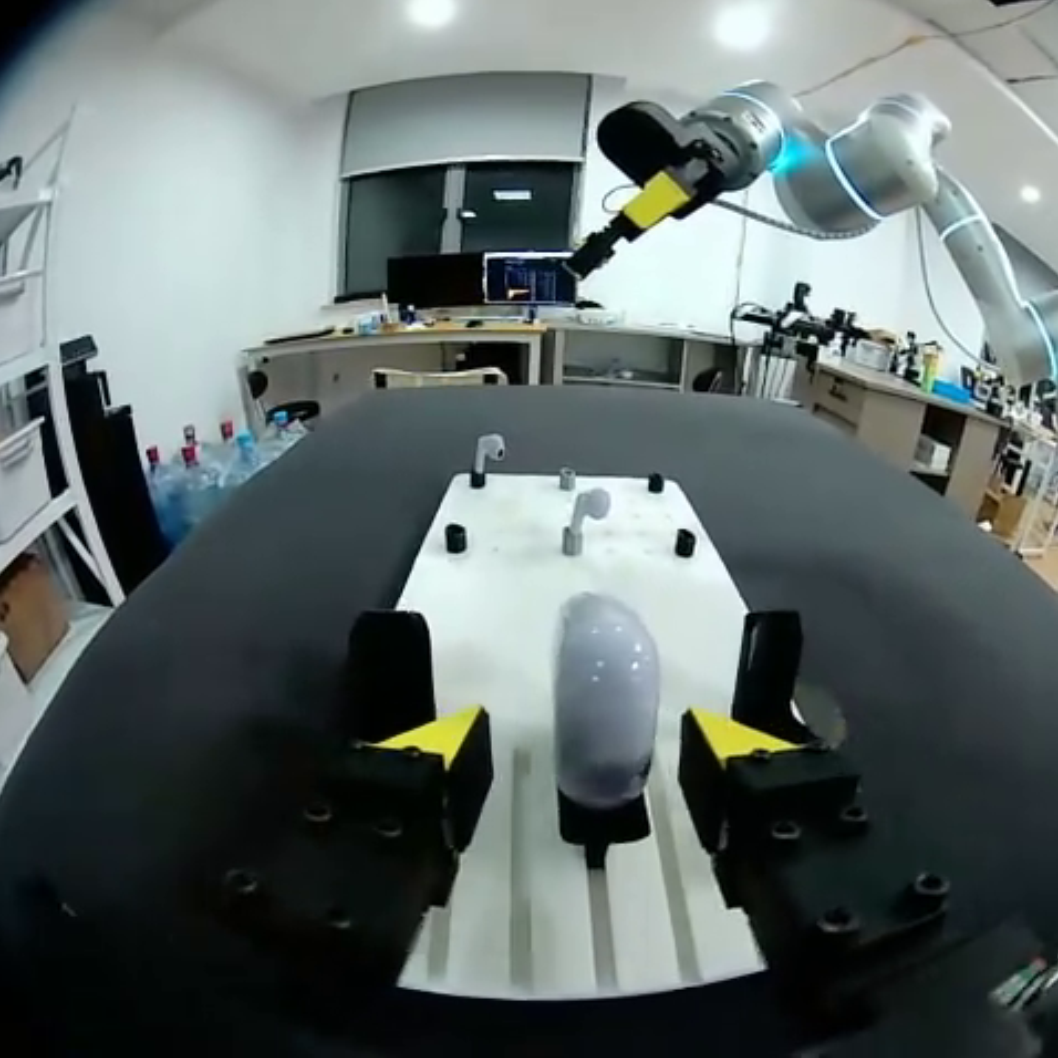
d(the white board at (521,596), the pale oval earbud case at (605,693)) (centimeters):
12.0
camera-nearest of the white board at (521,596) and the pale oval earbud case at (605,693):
pale oval earbud case
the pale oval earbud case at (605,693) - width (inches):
0.9
